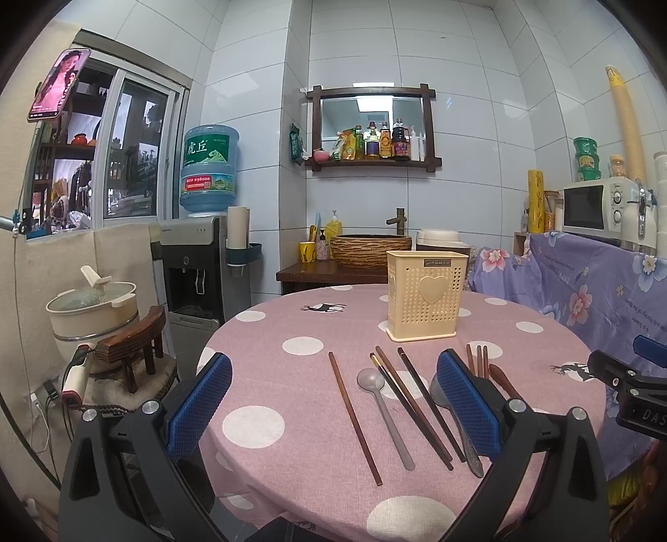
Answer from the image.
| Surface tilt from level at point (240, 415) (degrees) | 0 |
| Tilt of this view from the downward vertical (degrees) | 79 |
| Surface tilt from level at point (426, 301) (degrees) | 85 |
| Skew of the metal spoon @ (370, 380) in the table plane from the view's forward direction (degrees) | 14 |
